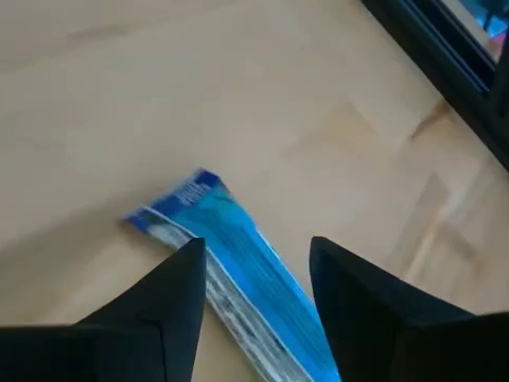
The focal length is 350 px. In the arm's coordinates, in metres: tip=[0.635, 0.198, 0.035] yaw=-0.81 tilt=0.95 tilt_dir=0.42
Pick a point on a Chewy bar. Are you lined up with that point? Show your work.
Chewy bar: at (260, 302)
Where the gripper would land if lowered straight down: (229, 268)
Error right in the image: about 0.013 m
Error up in the image: about -0.011 m
Image right, in the arm's axes = (cos(yaw), sin(yaw)) = (cos(-0.81), sin(-0.81)) = (0.689, -0.724)
Image up, in the arm's axes = (-sin(yaw), cos(yaw)) = (0.724, 0.689)
Move = error right * image right + error up * image up = 0.013 * (0.689, -0.724) + (-0.011) * (0.724, 0.689) = (0.001, -0.017) m
New position = tip + move = (0.635, 0.198) + (0.001, -0.017) = (0.636, 0.181) m
Distance to move = sqrt(0.001^2 + (-0.017)^2) = 0.017 m
Lined up (within 0.02 m)? 0.017 < 0.02, so yes
